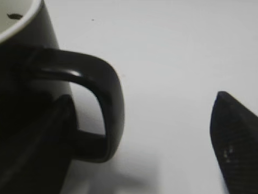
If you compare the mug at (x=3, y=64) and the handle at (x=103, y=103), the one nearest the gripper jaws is the handle.
